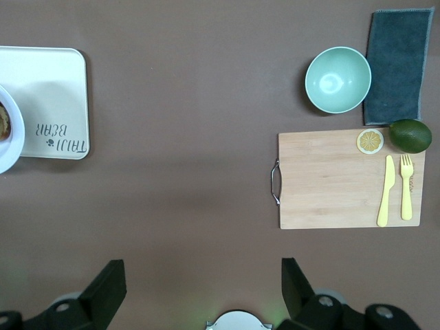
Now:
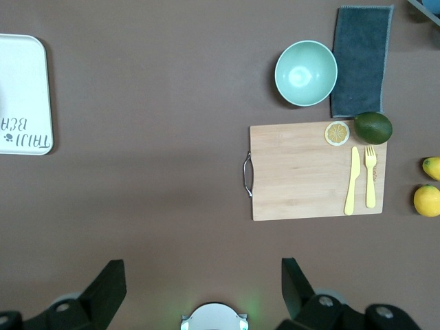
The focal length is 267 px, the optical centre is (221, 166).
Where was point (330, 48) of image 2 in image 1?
[363, 54]
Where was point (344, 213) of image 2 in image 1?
[376, 224]
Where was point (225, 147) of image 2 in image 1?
[253, 154]
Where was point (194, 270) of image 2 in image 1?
[220, 276]
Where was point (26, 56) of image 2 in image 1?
[68, 67]
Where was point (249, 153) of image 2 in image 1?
[277, 161]
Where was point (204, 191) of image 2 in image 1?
[231, 197]
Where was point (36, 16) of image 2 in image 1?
[78, 30]
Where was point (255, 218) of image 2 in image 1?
[282, 227]
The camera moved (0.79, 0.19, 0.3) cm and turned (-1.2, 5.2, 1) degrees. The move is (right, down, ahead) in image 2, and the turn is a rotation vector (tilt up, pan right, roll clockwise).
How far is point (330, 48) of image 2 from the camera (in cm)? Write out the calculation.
Match in image 1: (363, 54)
Lens distortion: small
With the camera's turn undone = (363, 54) rotated by (1.2, -5.2, -1) degrees = (332, 50)
Shift in x = 332 - 330 = 2 px, too small to triangulate
Depth by eye ≈ 59.9 cm
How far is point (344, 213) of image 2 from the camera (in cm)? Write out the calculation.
Match in image 1: (376, 224)
Lens distortion: small
With the camera's turn undone = (376, 224) rotated by (1.2, -5.2, -1) degrees = (345, 213)
Shift in x = 345 - 344 = 1 px, too small to triangulate
Depth by eye ≈ 66.7 cm
